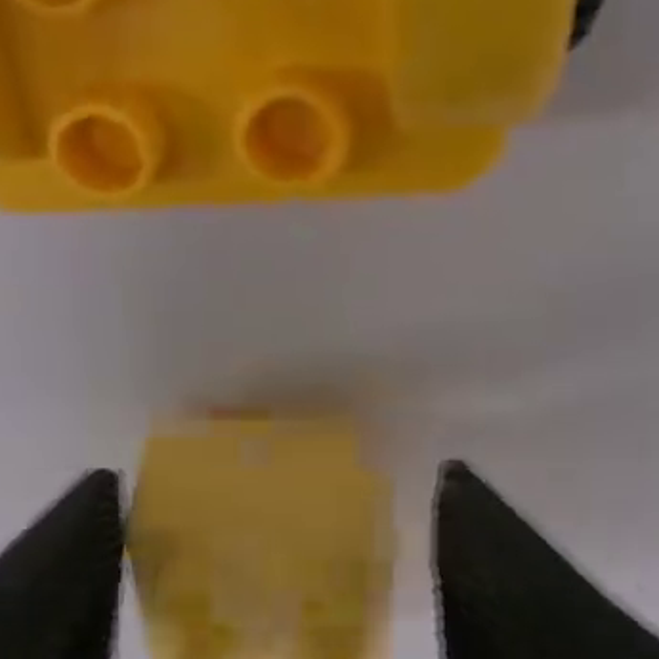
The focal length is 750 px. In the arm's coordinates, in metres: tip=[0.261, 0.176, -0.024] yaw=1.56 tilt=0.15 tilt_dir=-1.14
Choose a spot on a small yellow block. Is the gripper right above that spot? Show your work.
Small yellow block: pixel (262, 549)
Where the gripper would land: (279, 507)
Gap right in the image ~ 0.000 m
Gap up in the image ~ 0.006 m (measured parallel to the ground, though from here the point appears below the landing spot)
Image right, in the arm's axes = (cos(yaw), sin(yaw)) = (cos(1.56), sin(1.56)) = (0.011, 1.000)
Image up, in the arm's axes = (-sin(yaw), cos(yaw)) = (-1.000, 0.011)
Move = gap right * image right + gap up * image up = 0.000 * (0.011, 1.000) + 0.006 * (-1.000, 0.011) = (-0.006, 0.000) m
Target = tip + move = (0.261, 0.176) + (-0.006, 0.000) = (0.255, 0.176) m
Length of the move = sqrt((-0.006)**2 + 0.000**2) = 0.006 m
Lined up (within 0.02 m)? 0.006 < 0.02, so yes
